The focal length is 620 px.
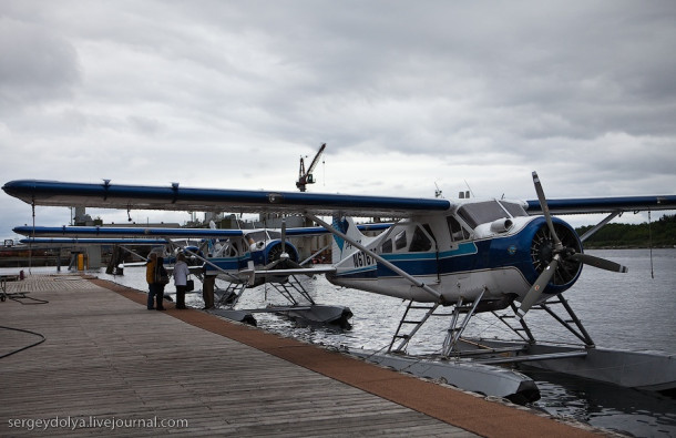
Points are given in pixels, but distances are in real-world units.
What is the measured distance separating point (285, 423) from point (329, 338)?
10073 mm

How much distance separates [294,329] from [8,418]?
11.9 m

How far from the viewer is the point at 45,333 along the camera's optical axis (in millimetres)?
10266

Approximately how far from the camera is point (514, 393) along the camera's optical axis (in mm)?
6289

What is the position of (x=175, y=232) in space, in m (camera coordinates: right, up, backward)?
(-5.55, -0.45, -21.08)

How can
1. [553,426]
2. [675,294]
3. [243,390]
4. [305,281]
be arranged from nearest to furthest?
[553,426], [243,390], [675,294], [305,281]

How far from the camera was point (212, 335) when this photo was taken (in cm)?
982

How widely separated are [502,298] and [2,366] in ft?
20.7

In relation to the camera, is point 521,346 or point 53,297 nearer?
point 521,346

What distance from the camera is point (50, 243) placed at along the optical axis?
24.2 meters

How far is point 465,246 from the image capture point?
29.2 ft

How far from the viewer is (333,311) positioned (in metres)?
16.6

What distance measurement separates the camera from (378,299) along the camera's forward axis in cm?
2769

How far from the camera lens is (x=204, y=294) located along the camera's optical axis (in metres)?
17.5

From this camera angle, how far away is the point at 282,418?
15.2 feet

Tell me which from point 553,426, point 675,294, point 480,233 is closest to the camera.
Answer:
point 553,426

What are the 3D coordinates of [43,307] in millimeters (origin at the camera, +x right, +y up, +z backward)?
(-7477, -2253, -15672)

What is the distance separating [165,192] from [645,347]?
10.9 m

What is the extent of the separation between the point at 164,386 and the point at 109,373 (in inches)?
43.6

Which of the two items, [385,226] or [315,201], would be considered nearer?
[315,201]

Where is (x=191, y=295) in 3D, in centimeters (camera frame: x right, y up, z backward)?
(-734, -382, -3083)

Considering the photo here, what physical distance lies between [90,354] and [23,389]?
2.27 metres

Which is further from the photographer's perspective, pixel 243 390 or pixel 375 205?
pixel 375 205
